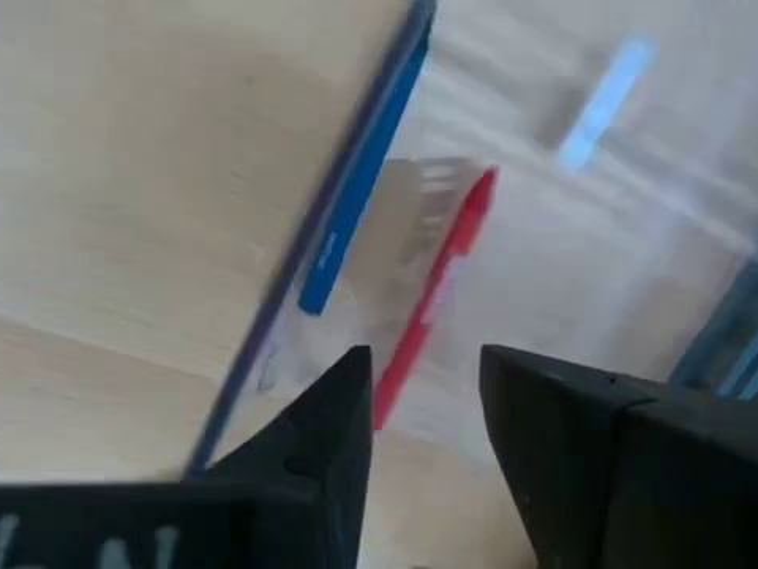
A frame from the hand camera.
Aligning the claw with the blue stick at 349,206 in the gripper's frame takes 20 mm left and 23 mm up.
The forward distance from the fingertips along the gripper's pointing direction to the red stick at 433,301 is 62 mm.
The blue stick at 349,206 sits 151 mm from the camera.
